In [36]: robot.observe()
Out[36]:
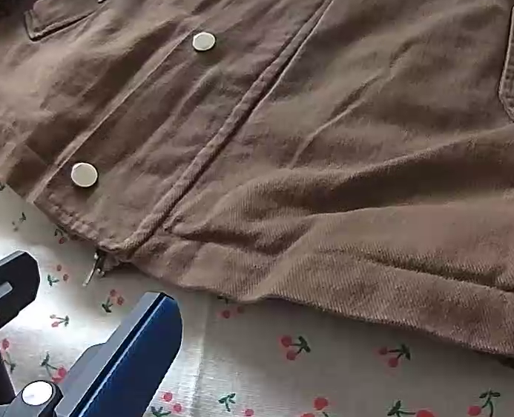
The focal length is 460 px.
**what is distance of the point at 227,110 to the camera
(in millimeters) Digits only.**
248

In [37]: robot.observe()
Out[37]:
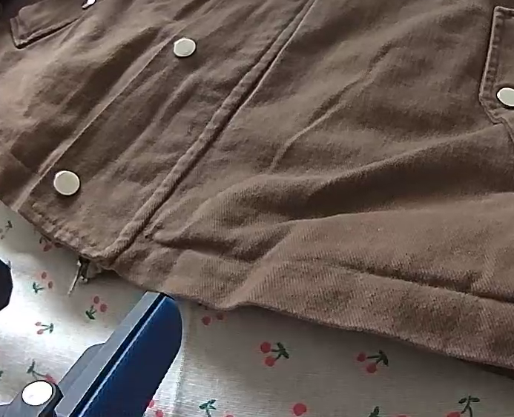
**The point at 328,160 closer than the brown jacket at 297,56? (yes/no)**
Yes

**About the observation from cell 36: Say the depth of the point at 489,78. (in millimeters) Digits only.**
227

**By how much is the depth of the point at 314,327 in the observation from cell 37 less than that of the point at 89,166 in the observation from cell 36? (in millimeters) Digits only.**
51

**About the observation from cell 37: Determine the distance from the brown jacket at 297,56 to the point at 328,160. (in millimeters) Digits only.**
81

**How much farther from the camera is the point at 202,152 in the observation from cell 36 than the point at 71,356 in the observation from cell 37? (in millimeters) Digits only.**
33

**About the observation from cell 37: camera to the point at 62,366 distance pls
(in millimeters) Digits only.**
199

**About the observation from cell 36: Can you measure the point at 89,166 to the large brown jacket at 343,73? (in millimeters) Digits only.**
153

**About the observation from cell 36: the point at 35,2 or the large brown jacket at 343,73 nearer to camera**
large brown jacket at 343,73

